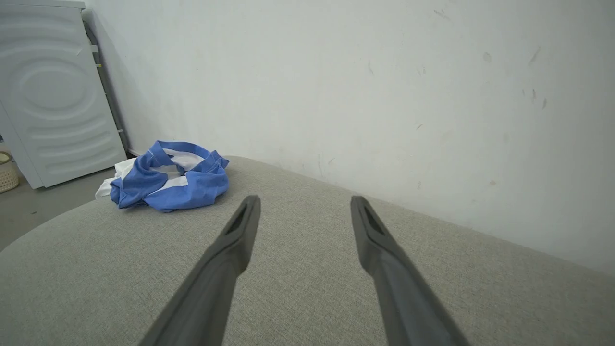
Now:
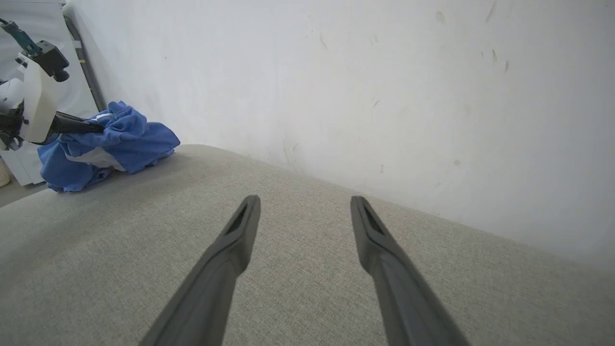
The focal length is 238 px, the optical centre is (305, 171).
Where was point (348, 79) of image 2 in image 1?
[393, 103]
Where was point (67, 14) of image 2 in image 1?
[84, 18]
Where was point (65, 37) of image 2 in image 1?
[82, 41]
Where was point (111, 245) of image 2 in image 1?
[199, 256]
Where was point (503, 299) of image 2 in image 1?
[556, 301]
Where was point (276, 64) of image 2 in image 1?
[318, 84]
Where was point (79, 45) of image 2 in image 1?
[95, 49]
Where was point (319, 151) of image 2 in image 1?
[355, 166]
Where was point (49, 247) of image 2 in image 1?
[131, 258]
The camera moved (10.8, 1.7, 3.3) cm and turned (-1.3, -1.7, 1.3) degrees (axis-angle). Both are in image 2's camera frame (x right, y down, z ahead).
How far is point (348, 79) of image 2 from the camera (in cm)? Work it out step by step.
Match in image 1: (393, 103)
Lens distortion: small
With the camera's turn undone = (393, 103) rotated by (1.3, 1.7, -1.3) degrees = (400, 94)
Shift in x = 400 − 348 = 52 px
Pixels from centre = 400 − 305 = 95 px
Depth = (focal length × move right − pixels from centre × move ahead) ÷ shift = (238 × 10.8 − 95 × 3.3) ÷ 52 = (2570.4 − 313.5) ÷ 52 = 2256.9 ÷ 52 = 43.4 cm
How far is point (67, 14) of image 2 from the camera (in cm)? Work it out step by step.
Match in image 1: (84, 18)
Lens distortion: too large to triangulate
Estimated depth ≈ 110.8 cm
